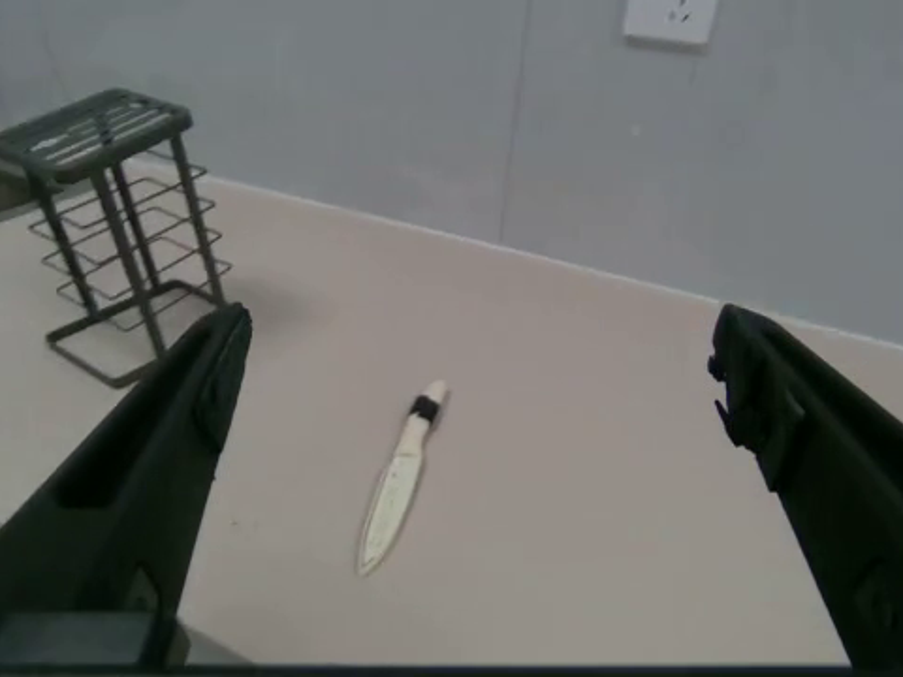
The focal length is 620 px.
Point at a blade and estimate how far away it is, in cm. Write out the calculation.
Pixel: (396, 489)
Edge pixels: (363, 573), (408, 458)
Span in pixels = sqrt((408 - 363)^2 + (573 - 458)^2) = 123 px
Actual span: about 9.5 cm
Depth = focal length * actual span / span in pixels = 620 * 9.5 / 123 = 47.9 cm
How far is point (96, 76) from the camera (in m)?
0.994
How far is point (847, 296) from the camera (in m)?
0.684
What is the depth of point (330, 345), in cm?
61.2
